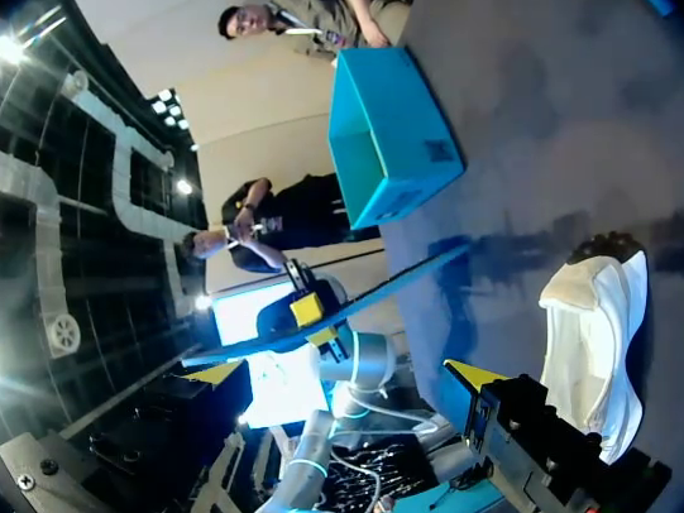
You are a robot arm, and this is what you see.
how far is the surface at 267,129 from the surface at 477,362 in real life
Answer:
Roughly 2.51 m.
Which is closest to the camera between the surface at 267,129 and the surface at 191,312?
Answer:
The surface at 267,129.
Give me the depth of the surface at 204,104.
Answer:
Roughly 1.82 m.
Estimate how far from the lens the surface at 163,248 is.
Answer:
Roughly 4.56 m.
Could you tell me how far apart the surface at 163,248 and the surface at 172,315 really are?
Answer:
Roughly 1.36 m.
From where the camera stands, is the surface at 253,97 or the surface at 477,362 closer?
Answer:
The surface at 477,362.
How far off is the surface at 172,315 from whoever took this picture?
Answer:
Roughly 4.47 m.
